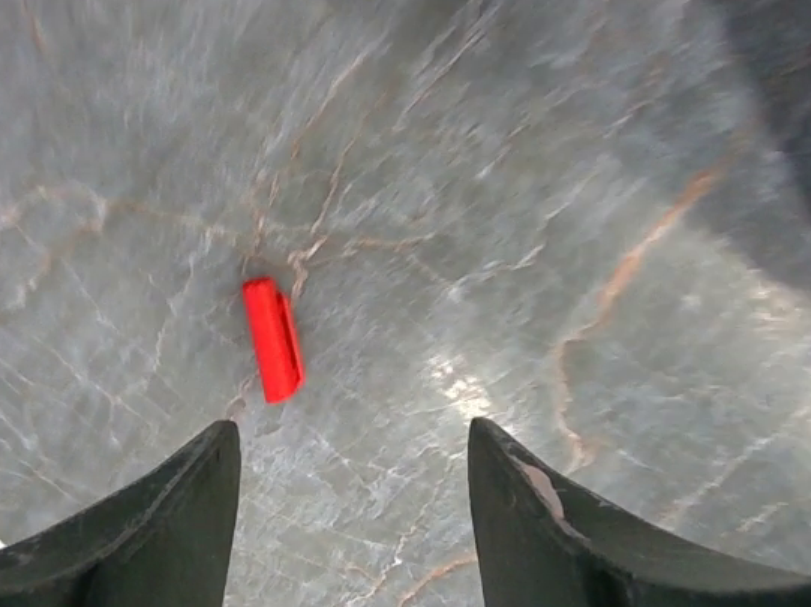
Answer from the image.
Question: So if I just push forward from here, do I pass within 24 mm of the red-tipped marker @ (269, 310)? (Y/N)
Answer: N.

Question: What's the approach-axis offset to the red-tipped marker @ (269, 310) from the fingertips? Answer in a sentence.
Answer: Only counting the approach direction, the red-tipped marker @ (269, 310) is forward of the fingertip plane by 7 cm.

